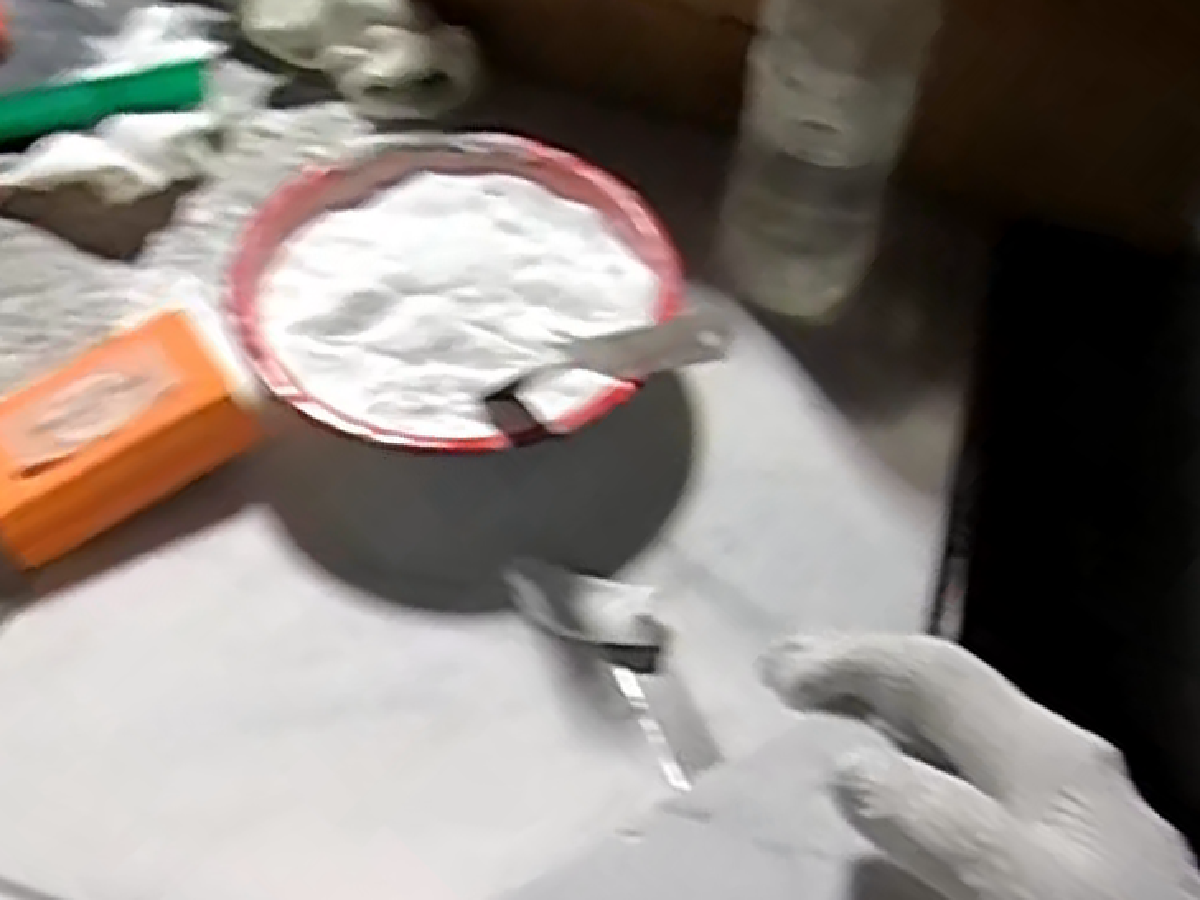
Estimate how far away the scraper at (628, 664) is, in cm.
45.3
